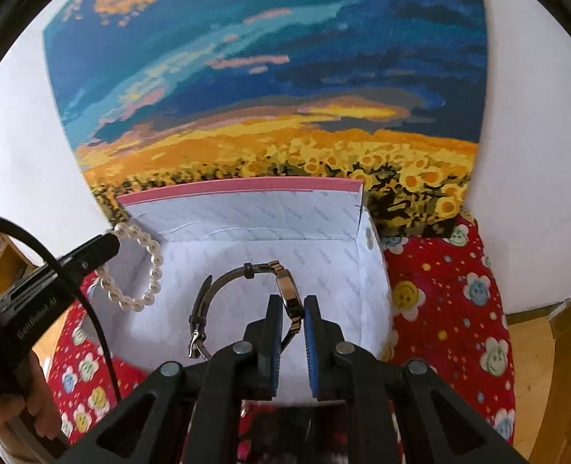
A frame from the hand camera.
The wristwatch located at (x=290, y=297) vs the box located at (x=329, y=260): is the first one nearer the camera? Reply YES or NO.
YES

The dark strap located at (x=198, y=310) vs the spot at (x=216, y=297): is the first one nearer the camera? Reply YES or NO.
YES

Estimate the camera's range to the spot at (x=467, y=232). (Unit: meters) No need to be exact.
0.23 meters

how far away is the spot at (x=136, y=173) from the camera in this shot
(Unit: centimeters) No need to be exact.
25 centimeters

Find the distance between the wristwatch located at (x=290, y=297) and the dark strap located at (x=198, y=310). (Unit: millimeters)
58 millimeters

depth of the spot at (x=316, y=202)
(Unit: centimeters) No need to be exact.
21 centimeters

